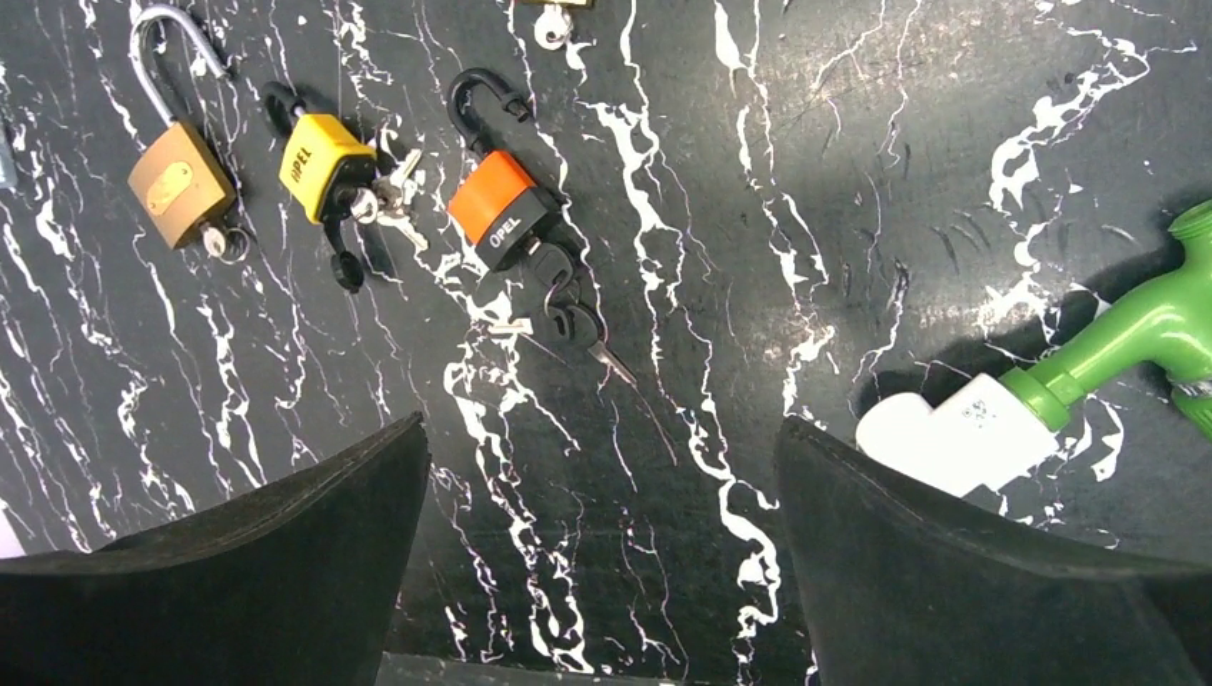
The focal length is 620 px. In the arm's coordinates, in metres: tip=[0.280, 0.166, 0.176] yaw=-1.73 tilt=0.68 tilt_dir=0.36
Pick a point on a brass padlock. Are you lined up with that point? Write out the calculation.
Brass padlock: at (179, 179)
Going straight down, the gripper lands at: (715, 292)
Offset right in the picture ≈ -0.320 m
Offset up in the picture ≈ 0.051 m
Picture right, in the arm's axes = (cos(yaw), sin(yaw)) = (cos(-1.73), sin(-1.73)) = (-0.159, -0.987)
Picture up, in the arm's axes = (-sin(yaw), cos(yaw)) = (0.987, -0.159)
Move = offset right × picture right + offset up × picture up = -0.320 × (-0.159, -0.987) + 0.051 × (0.987, -0.159) = (0.101, 0.308) m
New position = tip + move = (0.280, 0.166) + (0.101, 0.308) = (0.381, 0.474) m
Distance to move = √(0.101² + 0.308²) = 0.324 m
Lined up (within 0.02 m)? 0.324 ≥ 0.02, so no
